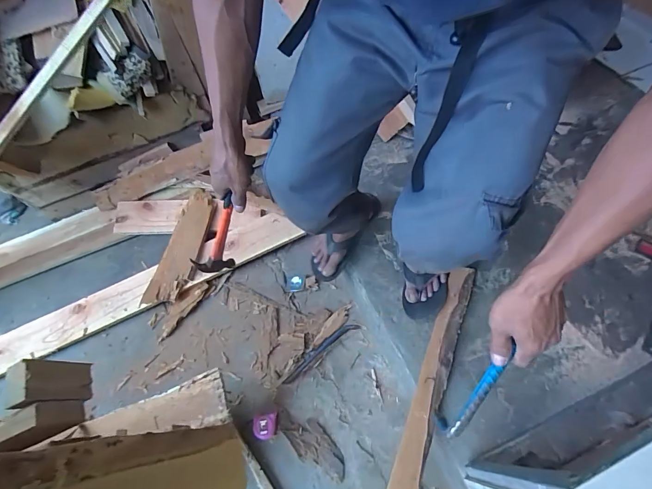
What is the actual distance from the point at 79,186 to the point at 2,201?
0.33m

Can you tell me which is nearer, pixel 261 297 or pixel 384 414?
pixel 384 414

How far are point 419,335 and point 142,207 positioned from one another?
1007mm

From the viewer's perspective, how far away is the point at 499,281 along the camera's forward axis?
92.3 cm

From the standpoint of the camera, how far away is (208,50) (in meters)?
0.47

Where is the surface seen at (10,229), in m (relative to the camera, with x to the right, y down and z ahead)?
(-1.206, -0.056, 1.351)

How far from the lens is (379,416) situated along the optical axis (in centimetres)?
90.7

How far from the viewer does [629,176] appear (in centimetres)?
31.8

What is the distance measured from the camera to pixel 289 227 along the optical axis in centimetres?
114.6

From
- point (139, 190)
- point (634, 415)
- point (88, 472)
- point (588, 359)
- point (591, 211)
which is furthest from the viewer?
point (139, 190)

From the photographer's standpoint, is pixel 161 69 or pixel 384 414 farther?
pixel 161 69

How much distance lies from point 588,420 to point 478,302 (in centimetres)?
31.7

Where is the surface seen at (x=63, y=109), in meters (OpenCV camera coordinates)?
(-0.753, -0.388, 1.014)

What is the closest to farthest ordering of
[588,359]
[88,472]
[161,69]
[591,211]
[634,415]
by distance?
[591,211] < [88,472] < [634,415] < [588,359] < [161,69]

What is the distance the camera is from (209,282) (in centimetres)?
110.9

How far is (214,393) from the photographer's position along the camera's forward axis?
0.81m

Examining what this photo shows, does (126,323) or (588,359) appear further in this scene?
(126,323)

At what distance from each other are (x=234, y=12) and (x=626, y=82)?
1.32 meters

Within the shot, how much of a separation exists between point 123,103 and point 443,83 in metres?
0.94

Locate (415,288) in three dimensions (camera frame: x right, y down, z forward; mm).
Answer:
(227, 111, 900)

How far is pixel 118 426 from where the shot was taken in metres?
0.81

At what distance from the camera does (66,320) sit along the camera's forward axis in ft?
3.53

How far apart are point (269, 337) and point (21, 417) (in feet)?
1.98
